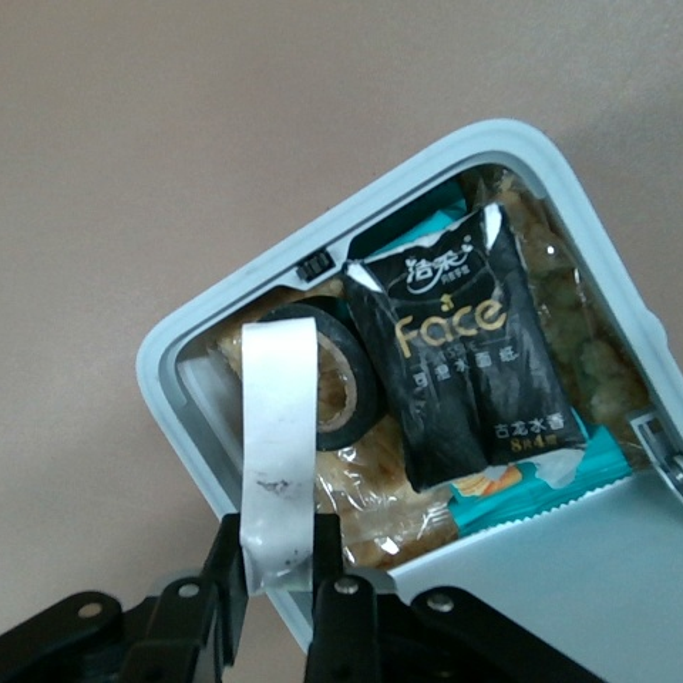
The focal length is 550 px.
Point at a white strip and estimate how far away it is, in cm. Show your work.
Pixel: (279, 349)
Endpoints: (277, 588), (279, 322)
Apparent size = sqrt((279 - 277)**2 + (588 - 322)**2) = 266 px
Physical size ~ 7.0 cm
Depth = focal length * physical size / apparent size = 550 * 7.0 / 266 = 14.5 cm
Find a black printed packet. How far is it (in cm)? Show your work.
Pixel: (444, 313)
Endpoints: (419, 237), (498, 464)
Apparent size = sqrt((498 - 419)**2 + (464 - 237)**2) = 240 px
Physical size ~ 7.0 cm
Depth = focal length * physical size / apparent size = 550 * 7.0 / 240 = 16.0 cm
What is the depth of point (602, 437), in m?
0.179
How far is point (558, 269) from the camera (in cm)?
17.2
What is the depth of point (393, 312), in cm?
16.3
